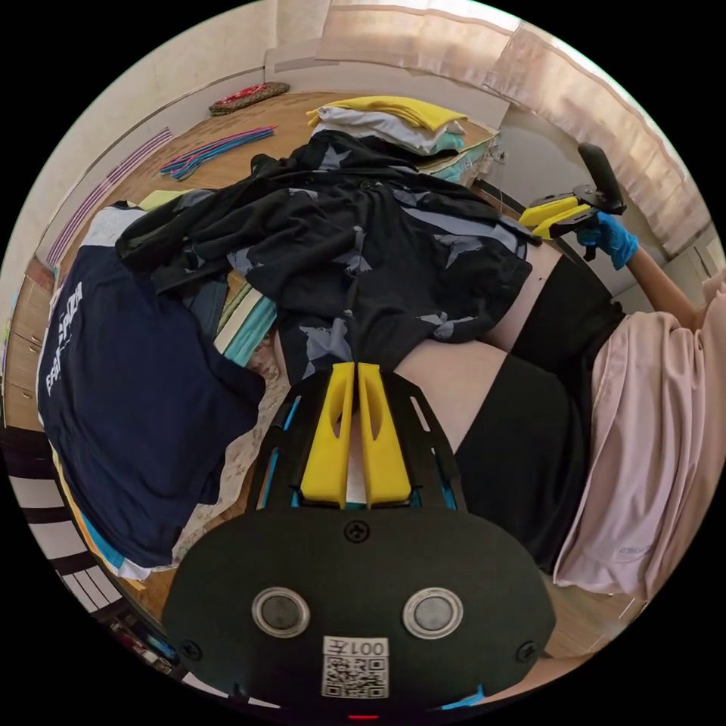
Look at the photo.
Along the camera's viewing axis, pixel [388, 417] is 87 millimeters out.
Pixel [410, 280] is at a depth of 242 millimeters.
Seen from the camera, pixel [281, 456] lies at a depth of 70 millimeters.
